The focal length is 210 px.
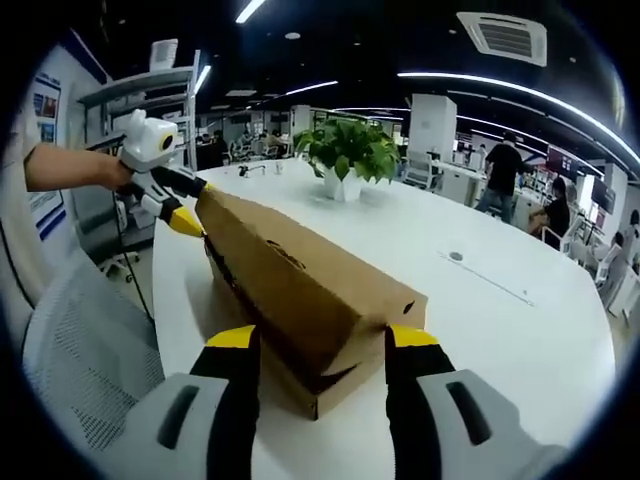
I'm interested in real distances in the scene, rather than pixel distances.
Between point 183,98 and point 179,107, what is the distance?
343 millimetres

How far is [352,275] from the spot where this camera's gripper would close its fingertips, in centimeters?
3.2

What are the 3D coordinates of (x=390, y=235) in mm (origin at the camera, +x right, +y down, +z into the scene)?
(183, -2, 531)

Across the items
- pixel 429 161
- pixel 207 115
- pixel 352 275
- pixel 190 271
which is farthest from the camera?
pixel 207 115

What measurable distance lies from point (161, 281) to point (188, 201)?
53.3 centimetres

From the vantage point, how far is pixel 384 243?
0.489m

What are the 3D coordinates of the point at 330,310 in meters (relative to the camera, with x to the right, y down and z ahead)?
(0.005, 0.037, 0.100)

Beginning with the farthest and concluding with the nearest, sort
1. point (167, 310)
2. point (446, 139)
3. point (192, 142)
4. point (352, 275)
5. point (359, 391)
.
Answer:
point (446, 139) → point (192, 142) → point (167, 310) → point (359, 391) → point (352, 275)

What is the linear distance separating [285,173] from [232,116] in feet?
19.976

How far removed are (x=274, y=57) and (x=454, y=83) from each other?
13.060 feet

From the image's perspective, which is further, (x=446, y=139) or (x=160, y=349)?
(x=446, y=139)

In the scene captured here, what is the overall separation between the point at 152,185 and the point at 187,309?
0.194m

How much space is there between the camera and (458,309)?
0.290 metres

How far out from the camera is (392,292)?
12.3 cm

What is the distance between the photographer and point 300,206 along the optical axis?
69.2cm

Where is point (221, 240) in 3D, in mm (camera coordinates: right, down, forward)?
(-94, 4, 184)

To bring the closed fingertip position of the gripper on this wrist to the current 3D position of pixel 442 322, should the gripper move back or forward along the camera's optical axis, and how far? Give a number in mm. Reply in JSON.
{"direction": "forward", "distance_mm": 141}

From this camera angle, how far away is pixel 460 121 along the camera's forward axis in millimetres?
4676

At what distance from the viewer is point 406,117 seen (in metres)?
5.086

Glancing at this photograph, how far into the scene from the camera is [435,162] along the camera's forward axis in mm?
2865

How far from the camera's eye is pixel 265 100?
5613mm

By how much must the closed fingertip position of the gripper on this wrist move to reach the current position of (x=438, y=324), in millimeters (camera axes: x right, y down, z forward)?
(169, 80, 139)

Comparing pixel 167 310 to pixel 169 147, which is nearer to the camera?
pixel 169 147

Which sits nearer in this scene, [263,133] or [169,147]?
[169,147]

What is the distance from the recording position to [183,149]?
1769 mm

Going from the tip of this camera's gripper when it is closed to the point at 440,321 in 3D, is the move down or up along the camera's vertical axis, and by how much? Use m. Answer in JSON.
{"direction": "down", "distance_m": 0.077}

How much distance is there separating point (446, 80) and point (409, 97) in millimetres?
1589
